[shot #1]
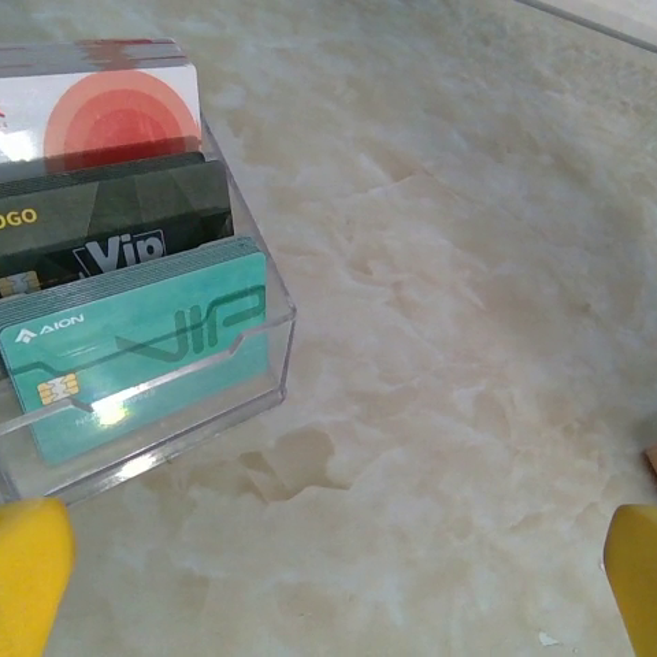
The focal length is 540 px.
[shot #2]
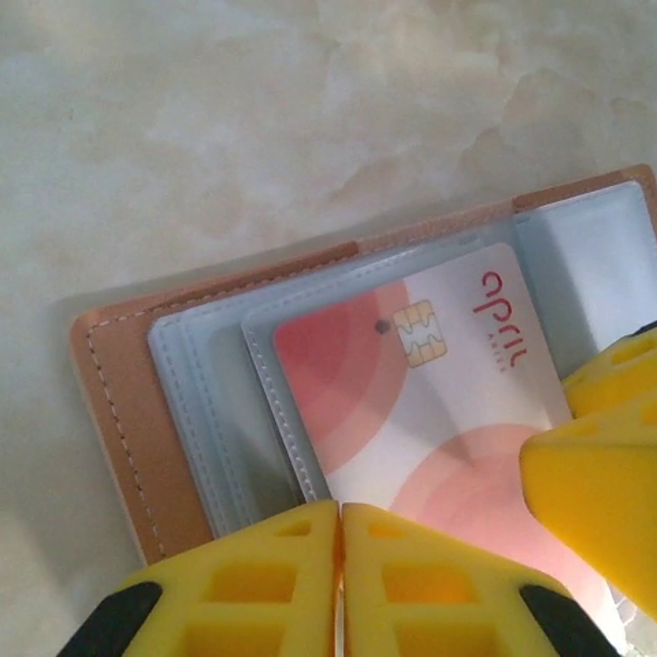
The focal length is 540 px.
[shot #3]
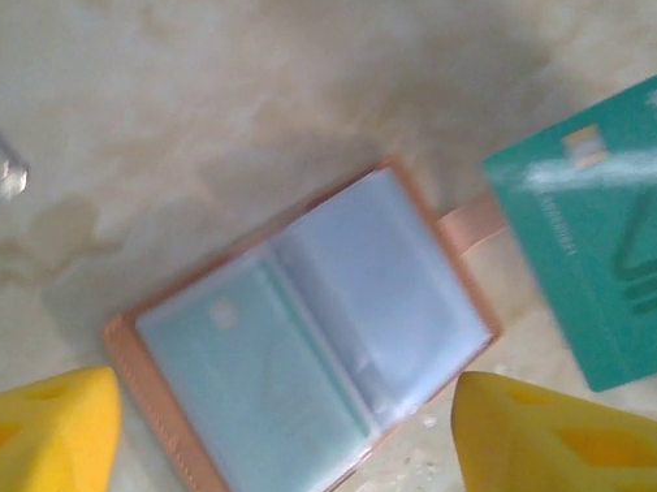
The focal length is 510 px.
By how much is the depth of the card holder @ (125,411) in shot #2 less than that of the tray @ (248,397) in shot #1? 12.3 centimetres.
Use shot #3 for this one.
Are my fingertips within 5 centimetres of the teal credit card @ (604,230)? No.
